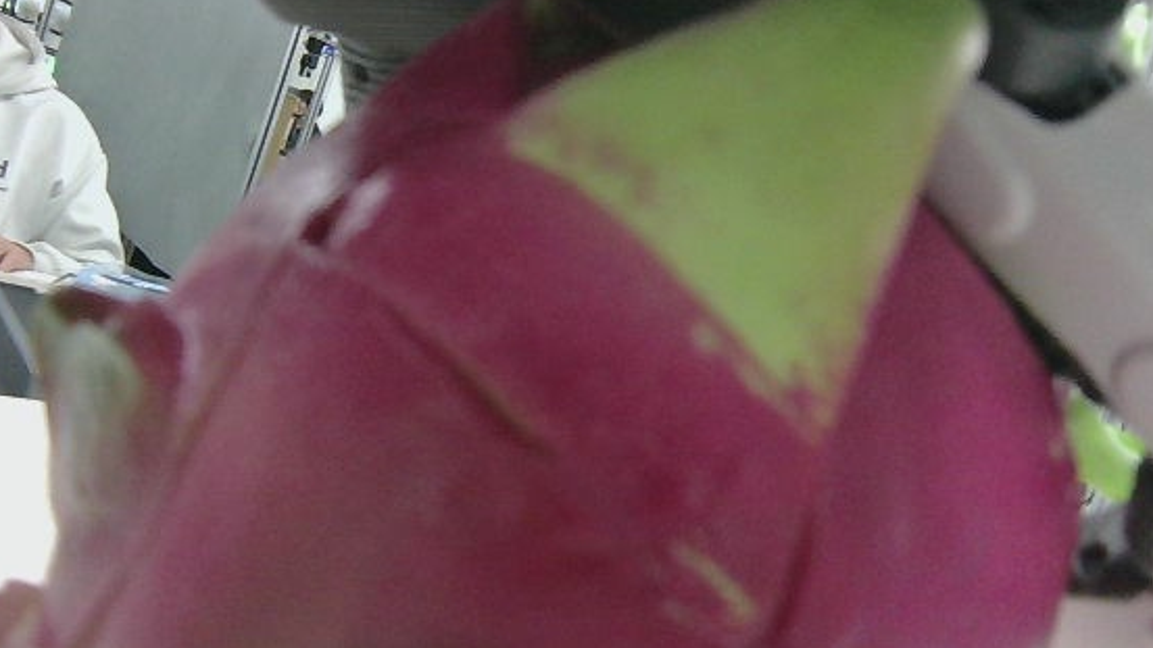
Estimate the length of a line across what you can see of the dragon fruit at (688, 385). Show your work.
True size ≈ 9.0 cm
Endpoints: (46, 385), (1049, 385)
Apparent size = 1049 - 46 = 1003 px
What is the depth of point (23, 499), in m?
0.47
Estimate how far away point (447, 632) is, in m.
0.07
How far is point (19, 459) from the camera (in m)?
0.51
